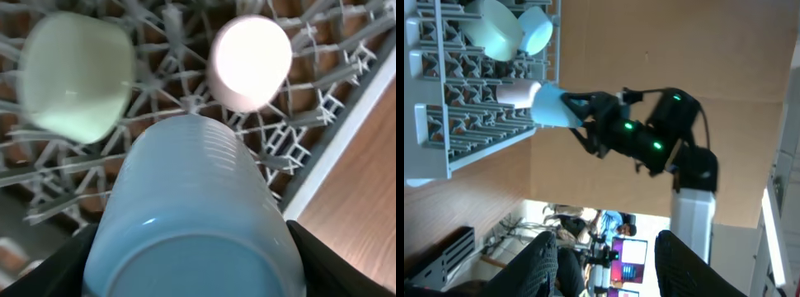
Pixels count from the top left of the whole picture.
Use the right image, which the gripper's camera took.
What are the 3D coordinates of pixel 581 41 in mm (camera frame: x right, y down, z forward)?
(-61, -328, 815)

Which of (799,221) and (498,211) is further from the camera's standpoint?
(799,221)

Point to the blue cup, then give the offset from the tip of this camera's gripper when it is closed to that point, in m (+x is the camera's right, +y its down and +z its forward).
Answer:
[556,107], offset (-0.079, -0.105, 0.377)

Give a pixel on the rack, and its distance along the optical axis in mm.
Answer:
[414, 157], 392 mm

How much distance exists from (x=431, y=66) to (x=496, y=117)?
11.78 inches

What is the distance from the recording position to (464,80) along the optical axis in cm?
42.6

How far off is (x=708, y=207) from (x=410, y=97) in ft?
1.47

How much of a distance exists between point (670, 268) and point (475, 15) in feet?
1.64

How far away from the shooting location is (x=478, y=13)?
456 mm

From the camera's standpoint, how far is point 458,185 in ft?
1.89

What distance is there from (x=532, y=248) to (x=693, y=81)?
0.80 metres

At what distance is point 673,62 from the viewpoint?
2.584 ft

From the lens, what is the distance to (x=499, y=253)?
252.2 centimetres

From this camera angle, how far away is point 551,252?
0.288 ft

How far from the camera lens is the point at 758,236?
3372 mm

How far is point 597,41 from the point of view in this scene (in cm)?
80.9

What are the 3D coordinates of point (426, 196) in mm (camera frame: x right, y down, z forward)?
(-320, 88, 490)

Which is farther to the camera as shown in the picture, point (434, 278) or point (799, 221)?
point (799, 221)

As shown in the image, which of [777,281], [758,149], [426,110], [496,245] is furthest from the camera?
[777,281]
